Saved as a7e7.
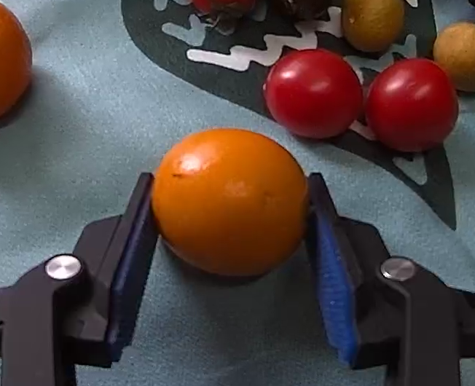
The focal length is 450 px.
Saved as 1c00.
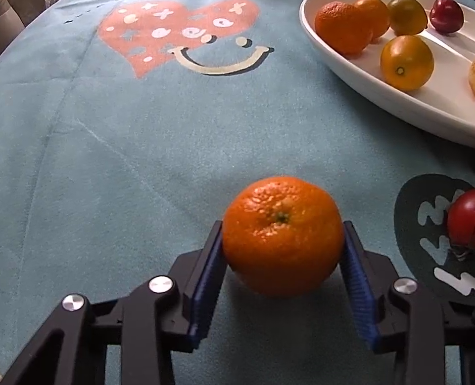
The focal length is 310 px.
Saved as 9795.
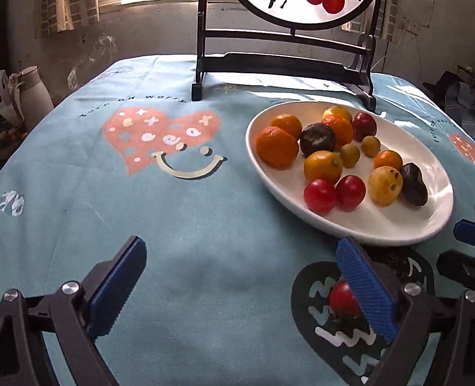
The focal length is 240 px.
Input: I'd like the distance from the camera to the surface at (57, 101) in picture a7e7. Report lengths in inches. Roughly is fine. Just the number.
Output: 6
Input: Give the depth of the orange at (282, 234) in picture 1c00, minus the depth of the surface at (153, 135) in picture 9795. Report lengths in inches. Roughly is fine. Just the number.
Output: -7
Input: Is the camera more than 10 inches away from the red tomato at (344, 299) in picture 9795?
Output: No.
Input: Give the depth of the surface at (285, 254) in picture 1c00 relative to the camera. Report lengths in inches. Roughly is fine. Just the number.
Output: 4
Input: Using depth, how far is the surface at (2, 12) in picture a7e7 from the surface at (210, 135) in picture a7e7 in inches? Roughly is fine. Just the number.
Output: 3
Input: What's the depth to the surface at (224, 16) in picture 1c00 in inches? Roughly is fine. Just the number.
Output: 10
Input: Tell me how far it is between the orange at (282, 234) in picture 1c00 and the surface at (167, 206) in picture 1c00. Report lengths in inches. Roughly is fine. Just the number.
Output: 3
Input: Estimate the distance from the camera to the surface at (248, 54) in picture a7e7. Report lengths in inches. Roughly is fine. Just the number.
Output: 6
